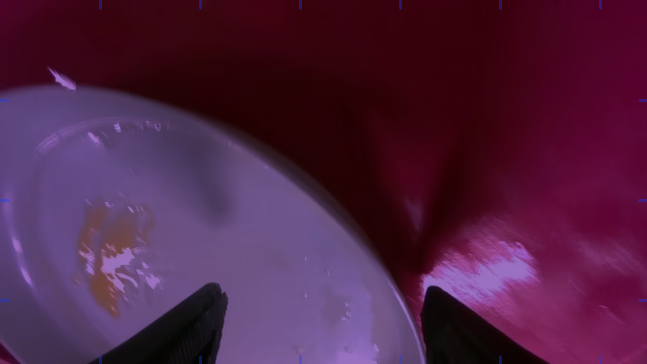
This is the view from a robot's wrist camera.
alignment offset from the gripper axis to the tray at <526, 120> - Right: 2 inches, up: 2 inches
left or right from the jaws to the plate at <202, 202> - Left
